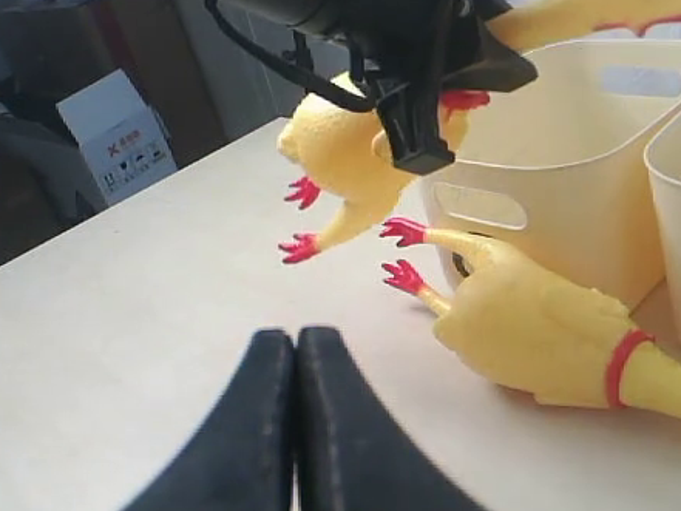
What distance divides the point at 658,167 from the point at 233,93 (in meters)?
1.79

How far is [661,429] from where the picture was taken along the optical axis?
1.596ft

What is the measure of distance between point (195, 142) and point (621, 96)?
1.78 meters

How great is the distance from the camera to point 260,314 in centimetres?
69.7

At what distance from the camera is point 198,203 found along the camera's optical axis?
0.95 meters

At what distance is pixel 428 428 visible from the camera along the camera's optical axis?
53.1 cm

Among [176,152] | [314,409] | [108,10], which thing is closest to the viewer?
[314,409]

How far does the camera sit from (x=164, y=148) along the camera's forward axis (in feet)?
6.92

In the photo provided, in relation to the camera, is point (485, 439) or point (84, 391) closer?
point (485, 439)

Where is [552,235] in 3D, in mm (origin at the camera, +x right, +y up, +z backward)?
(143, 14, -528)

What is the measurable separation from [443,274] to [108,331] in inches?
12.84

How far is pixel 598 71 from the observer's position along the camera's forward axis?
710 mm

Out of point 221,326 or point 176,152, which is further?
point 176,152

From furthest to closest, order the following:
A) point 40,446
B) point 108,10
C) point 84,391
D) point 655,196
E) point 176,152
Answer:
point 176,152
point 108,10
point 84,391
point 40,446
point 655,196

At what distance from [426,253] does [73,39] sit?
176.1 cm

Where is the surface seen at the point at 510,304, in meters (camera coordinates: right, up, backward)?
(0.108, -0.031, -0.501)

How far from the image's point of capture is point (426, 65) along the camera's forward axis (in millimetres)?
340

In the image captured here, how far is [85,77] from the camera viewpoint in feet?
7.17

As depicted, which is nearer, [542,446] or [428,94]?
[428,94]

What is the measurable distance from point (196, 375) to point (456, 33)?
0.40 m

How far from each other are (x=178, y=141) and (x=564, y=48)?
1729mm

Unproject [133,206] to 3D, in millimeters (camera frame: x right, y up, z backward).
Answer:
(-277, 65, -1002)

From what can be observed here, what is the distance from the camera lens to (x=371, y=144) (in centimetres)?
41.4
